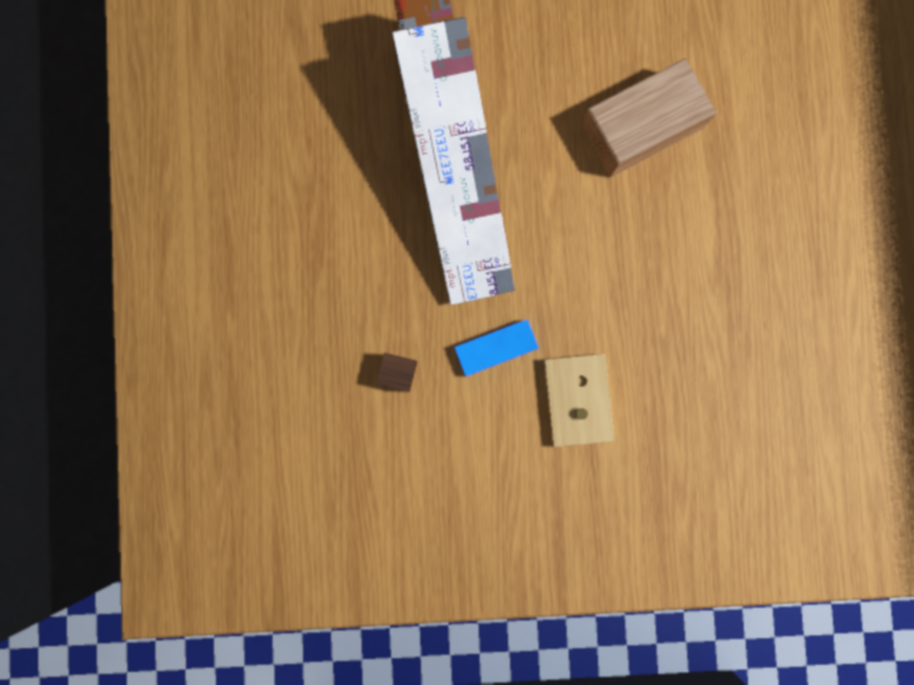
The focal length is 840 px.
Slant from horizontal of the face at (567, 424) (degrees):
1
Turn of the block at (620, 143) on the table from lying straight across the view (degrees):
28
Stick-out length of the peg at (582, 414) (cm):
0.8
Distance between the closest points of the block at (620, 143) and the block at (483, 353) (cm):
13.9
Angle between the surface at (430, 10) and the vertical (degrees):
90
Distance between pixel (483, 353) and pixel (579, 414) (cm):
9.1
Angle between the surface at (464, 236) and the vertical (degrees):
63
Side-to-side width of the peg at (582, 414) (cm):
0.9
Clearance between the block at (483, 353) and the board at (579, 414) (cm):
1.0
